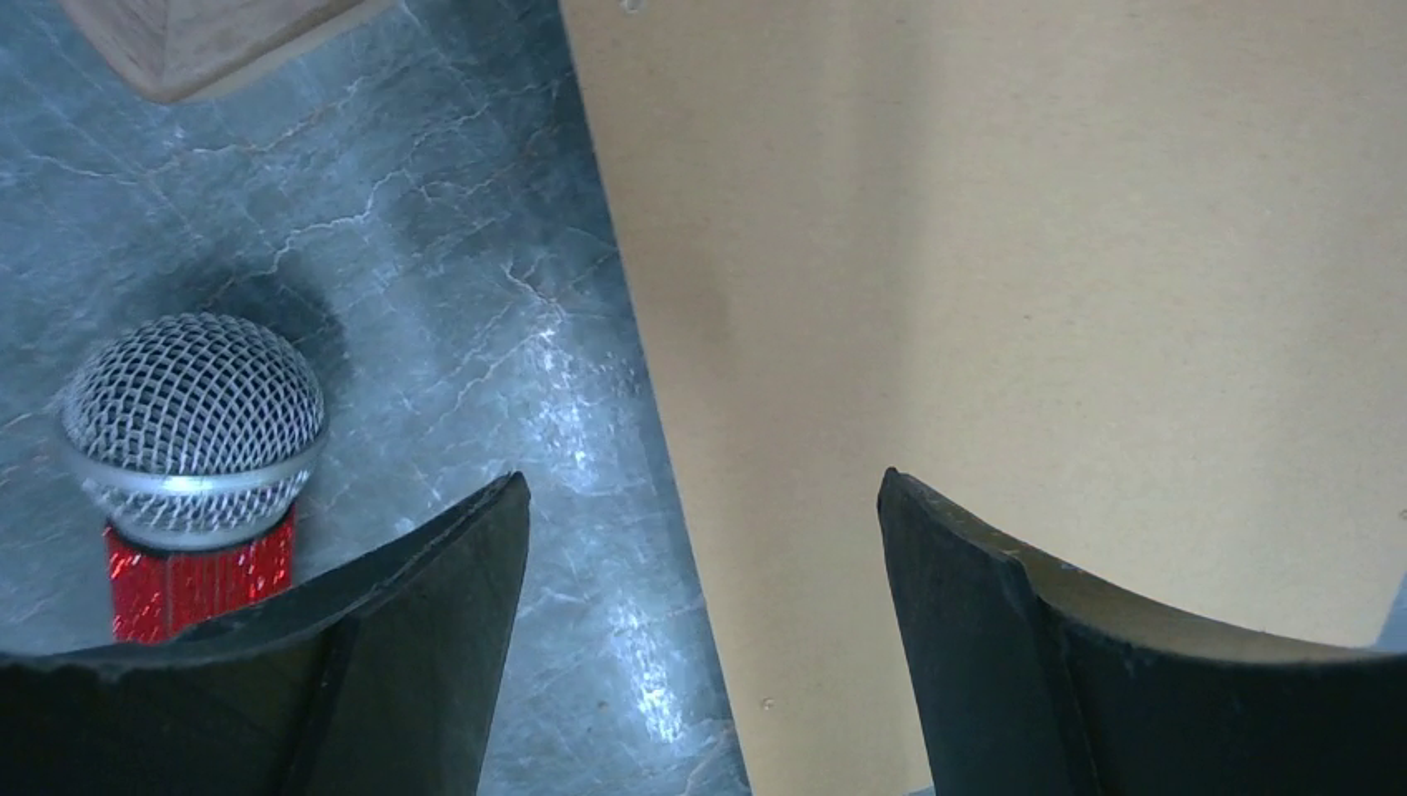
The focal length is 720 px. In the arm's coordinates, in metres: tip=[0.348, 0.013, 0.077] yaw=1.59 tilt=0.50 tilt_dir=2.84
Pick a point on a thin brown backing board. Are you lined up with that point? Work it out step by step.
Thin brown backing board: pixel (1012, 228)
Going straight down, the gripper lands at: (675, 394)
Gap right in the image ≈ 0.092 m
Gap up in the image ≈ 0.042 m
Image right, in the arm's axes = (cos(yaw), sin(yaw)) = (cos(1.59), sin(1.59)) = (-0.019, 1.000)
Image up, in the arm's axes = (-sin(yaw), cos(yaw)) = (-1.000, -0.019)
Move = gap right · image right + gap up · image up = 0.092 · (-0.019, 1.000) + 0.042 · (-1.000, -0.019) = (-0.044, 0.091) m
New position = tip + move = (0.348, 0.013) + (-0.044, 0.091) = (0.304, 0.104) m
Length of the move = √((-0.044)² + 0.091²) = 0.101 m
Lined up (within 0.02 m)? 0.101 ≥ 0.02, so no
